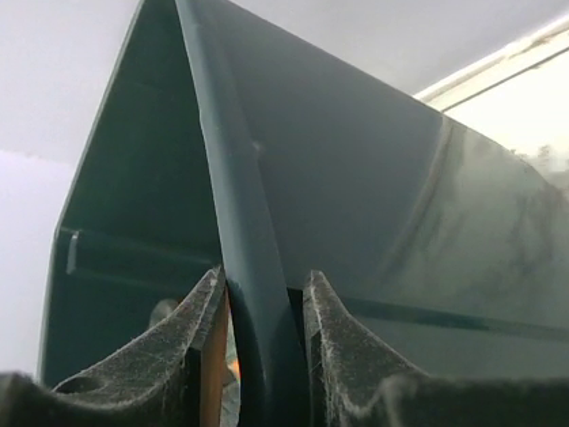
(1) Estimate the camera's range to point <546, 157>.
Solution: 17.9in
(2) Between point <527, 303> and point <261, 404>, which is at greater depth?
Solution: Point <527, 303>
(3) Compare the depth of point <413, 6> and point <8, 140>; which is closer to the camera?
Solution: Point <413, 6>
(4) Give me the range from the camera to point <401, 27>.
Solution: 20.6in
(5) So how far away from us is point <340, 199> in this picture?
Solution: 8.3in
